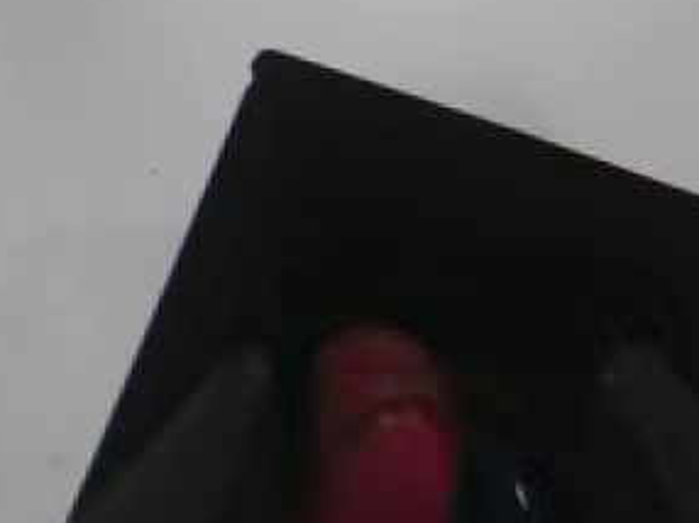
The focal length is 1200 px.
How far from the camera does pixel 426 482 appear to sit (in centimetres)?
11.0

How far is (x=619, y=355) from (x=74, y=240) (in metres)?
0.15

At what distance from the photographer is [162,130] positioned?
0.24m

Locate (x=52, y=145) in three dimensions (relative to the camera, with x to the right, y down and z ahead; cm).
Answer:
(-5.9, -2.4, 24.5)

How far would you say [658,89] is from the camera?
0.804 feet

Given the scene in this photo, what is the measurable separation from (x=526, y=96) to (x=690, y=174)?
0.04 m

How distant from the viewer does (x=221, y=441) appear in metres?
0.10

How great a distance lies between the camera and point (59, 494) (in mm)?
233

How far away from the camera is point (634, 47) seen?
24.7 cm

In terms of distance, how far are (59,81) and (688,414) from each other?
0.18 metres

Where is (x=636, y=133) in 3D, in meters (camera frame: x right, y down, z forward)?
(0.059, -0.026, 0.244)

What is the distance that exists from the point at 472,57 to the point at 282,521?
0.15 meters

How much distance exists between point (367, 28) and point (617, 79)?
0.05m

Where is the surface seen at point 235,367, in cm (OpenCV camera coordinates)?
(-1.0, 1.0, 11.5)

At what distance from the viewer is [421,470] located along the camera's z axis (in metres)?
0.11

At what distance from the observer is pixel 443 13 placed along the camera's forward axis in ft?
0.82

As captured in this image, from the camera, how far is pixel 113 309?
23.9cm
